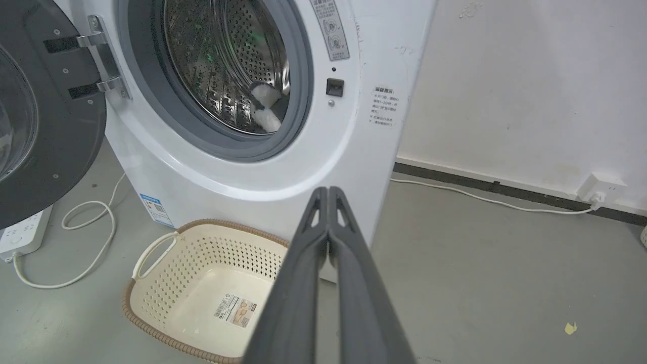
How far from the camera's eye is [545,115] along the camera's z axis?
2.296 ft

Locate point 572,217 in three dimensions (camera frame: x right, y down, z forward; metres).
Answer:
(0.848, 0.126, 0.799)

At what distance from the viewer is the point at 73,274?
0.602 metres

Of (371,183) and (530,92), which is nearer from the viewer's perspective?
(371,183)

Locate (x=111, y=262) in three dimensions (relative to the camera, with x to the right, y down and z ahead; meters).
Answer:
(-0.559, 0.219, 0.637)

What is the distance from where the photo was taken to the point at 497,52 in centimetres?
66.1

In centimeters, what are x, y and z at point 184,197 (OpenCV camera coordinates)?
(-32.1, 4.1, 57.1)

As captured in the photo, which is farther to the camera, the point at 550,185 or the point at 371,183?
the point at 550,185

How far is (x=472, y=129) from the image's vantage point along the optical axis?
789 millimetres

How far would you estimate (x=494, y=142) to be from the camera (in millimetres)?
787

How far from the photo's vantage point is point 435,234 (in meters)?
0.742

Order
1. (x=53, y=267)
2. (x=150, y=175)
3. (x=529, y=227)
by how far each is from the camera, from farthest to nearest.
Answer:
(x=529, y=227), (x=53, y=267), (x=150, y=175)

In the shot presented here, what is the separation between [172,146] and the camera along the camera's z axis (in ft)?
1.666

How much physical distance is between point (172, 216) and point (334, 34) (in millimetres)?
609

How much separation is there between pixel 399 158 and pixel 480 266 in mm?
438

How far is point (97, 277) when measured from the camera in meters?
0.602

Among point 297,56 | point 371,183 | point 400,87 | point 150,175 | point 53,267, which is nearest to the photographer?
point 400,87

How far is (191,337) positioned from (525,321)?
2.459 ft

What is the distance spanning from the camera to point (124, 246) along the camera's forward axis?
0.675 m

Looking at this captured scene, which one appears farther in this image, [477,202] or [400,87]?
[477,202]

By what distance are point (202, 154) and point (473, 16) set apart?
2.497 feet

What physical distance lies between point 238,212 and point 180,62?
1.072 feet

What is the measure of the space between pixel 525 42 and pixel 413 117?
0.343 meters
